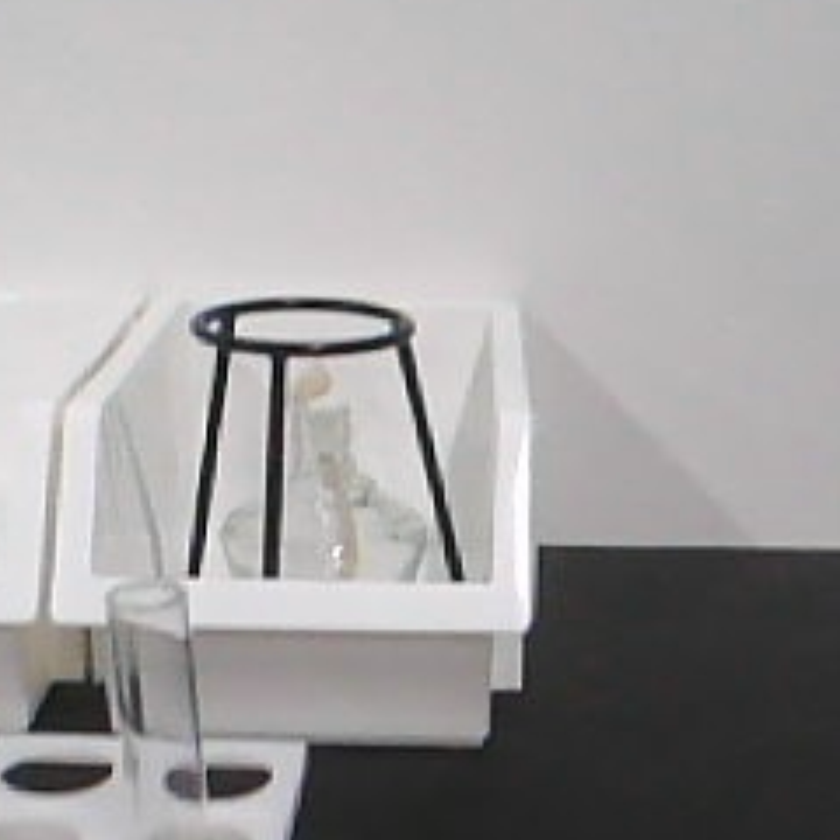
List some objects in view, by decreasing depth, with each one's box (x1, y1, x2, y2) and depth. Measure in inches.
black ring stand: [189, 298, 466, 581]; 25.7 in
clear glass flask: [220, 364, 430, 581]; 25.3 in
white plastic bin: [52, 301, 536, 746]; 22.7 in

